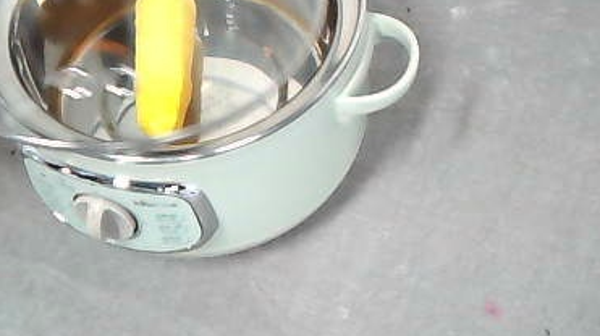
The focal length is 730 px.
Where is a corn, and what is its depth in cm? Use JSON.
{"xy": [167, 54], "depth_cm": 47.3}
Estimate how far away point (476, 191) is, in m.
0.525
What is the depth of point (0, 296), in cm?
50.8
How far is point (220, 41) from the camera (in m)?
0.535
